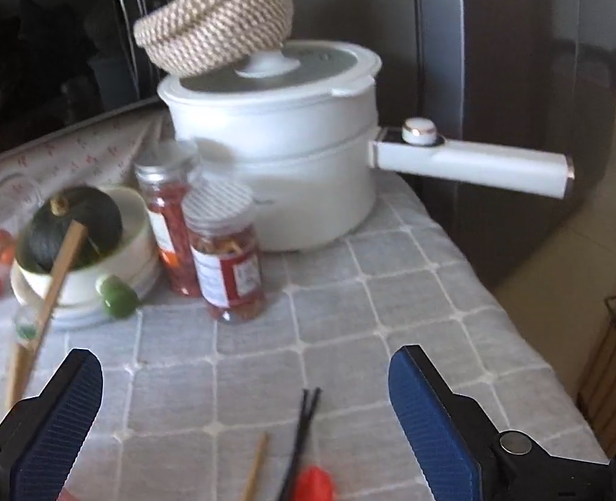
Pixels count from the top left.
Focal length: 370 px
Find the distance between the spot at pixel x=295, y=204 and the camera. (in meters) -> Estimated at 0.430 meters.
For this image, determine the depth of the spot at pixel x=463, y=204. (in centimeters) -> Maybe 61.3 centimeters.
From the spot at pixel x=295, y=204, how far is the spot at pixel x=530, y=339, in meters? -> Estimated: 0.583 meters.
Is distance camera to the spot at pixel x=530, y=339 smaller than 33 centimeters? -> no
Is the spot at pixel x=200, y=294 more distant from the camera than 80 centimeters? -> no
